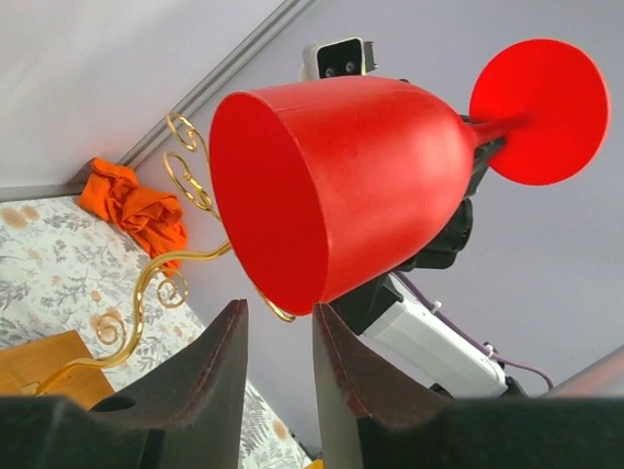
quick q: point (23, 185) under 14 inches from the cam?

no

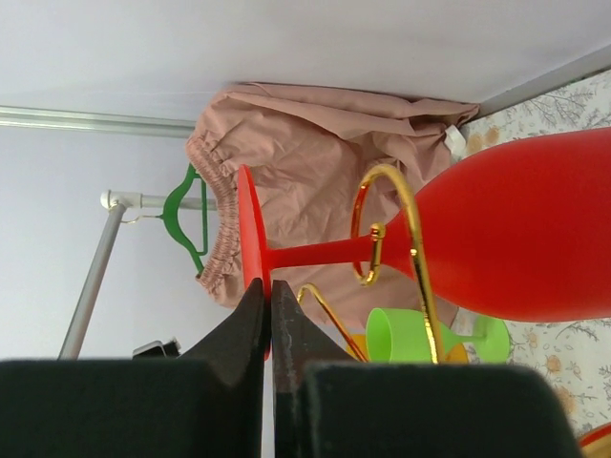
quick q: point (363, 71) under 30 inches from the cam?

yes

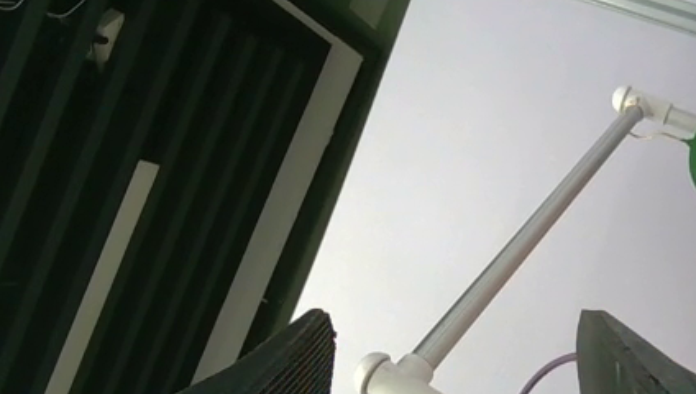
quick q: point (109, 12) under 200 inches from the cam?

yes

